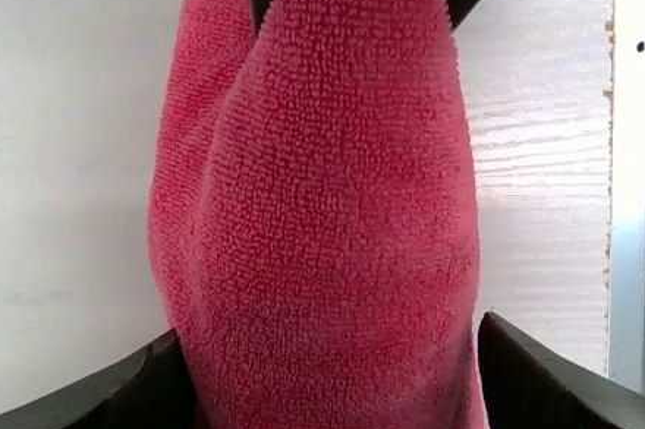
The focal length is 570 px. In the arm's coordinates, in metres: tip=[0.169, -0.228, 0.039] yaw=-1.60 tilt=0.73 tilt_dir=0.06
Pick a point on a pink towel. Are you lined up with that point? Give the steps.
Pink towel: at (329, 199)
Spot straight below the gripper: (340, 324)
Gap right in the picture ≈ 0.004 m
Gap up in the picture ≈ 0.035 m
Picture right, in the arm's axes = (cos(yaw), sin(yaw)) = (cos(-1.60), sin(-1.60)) = (-0.029, -1.000)
Picture up, in the arm's axes = (-sin(yaw), cos(yaw)) = (1.000, -0.029)
Move = gap right * picture right + gap up * picture up = 0.004 * (-0.029, -1.000) + 0.035 * (1.000, -0.029) = (0.035, -0.005) m
Goal = tip + move = (0.169, -0.228) + (0.035, -0.005) = (0.204, -0.233) m
Length of the move = sqrt(0.035^2 + (-0.005)^2) = 0.035 m
Lined up (within 0.02 m)? 0.035 >= 0.02, so no
